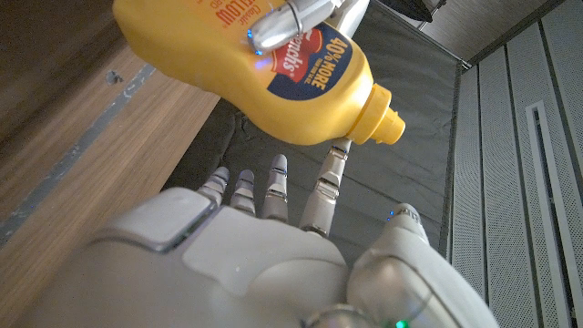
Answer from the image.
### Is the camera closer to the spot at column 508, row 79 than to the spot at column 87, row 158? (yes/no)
no

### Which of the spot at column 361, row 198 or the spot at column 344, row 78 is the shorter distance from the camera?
spot at column 344, row 78

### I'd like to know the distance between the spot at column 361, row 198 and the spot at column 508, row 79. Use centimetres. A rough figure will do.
153

